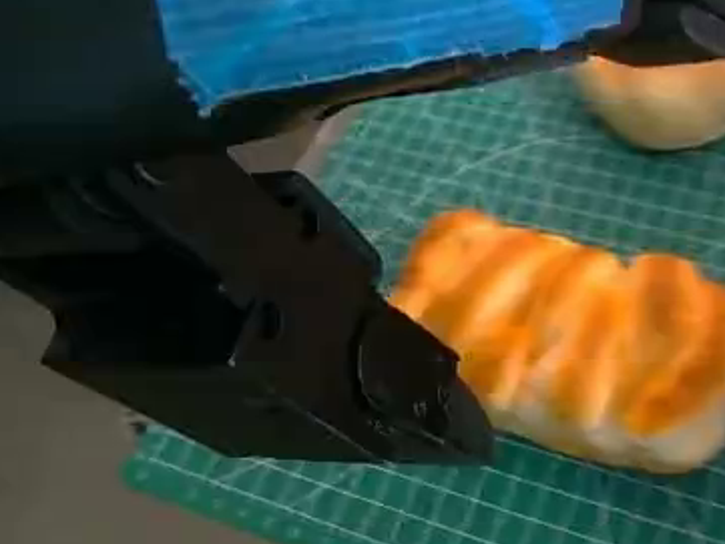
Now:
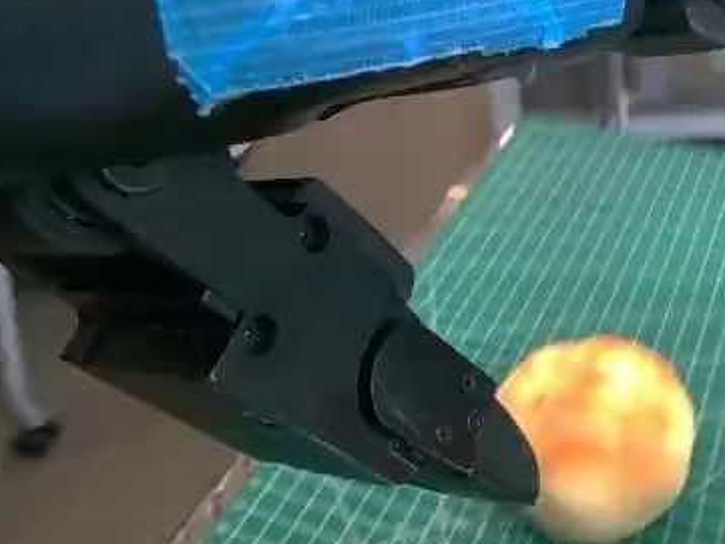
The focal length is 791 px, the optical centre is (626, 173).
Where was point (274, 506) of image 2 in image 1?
[378, 139]
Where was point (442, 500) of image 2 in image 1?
[533, 125]
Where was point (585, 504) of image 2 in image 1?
[671, 100]
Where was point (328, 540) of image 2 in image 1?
[432, 161]
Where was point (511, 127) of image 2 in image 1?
out of view
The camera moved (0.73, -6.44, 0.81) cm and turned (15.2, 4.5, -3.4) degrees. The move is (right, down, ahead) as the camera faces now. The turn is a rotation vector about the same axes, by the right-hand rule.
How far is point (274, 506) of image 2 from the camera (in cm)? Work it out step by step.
Same point in image 1: (378, 139)
Lens distortion: small
Without the rotation = (378, 139) rotated by (-15.2, -4.5, 3.4) degrees = (297, 336)
Disparity in y = 336 - 506 = -170 px
Pixels from centre = 336 - 173 = 163 px
Depth = (focal length · move down - pixels from centre · move ahead) / disparity = (791 · (-6.44) - 163 · 0.81) / (-170) = (-5094.04 - 132.03) / (-170) = -5226.07 / (-170) = 30.7 cm
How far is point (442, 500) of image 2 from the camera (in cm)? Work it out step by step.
Same point in image 1: (533, 125)
Lens distortion: small
Without the rotation = (533, 125) rotated by (-15.2, -4.5, 3.4) degrees = (463, 330)
Disparity in y = 330 - 500 = -170 px
Pixels from centre = 330 - 173 = 157 px
Depth = (focal length · move down - pixels from centre · move ahead) / disparity = (791 · (-6.44) - 157 · 0.81) / (-170) = (-5094.04 - 127.17) / (-170) = -5221.21 / (-170) = 30.7 cm
